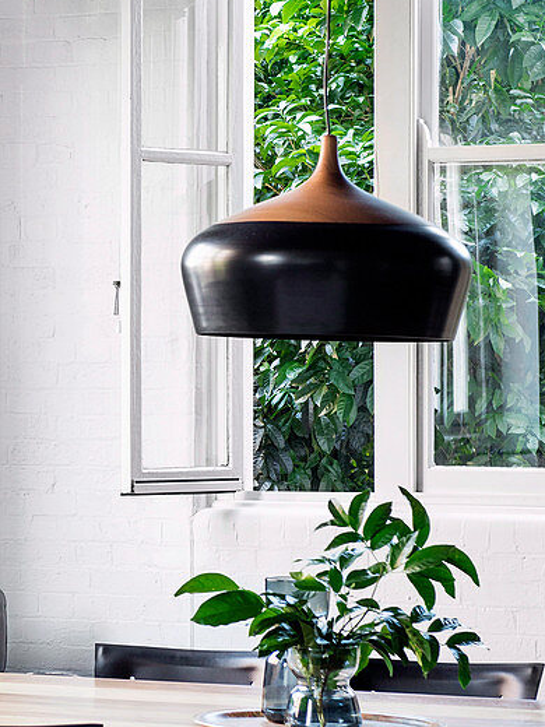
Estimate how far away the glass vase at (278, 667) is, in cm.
384.8
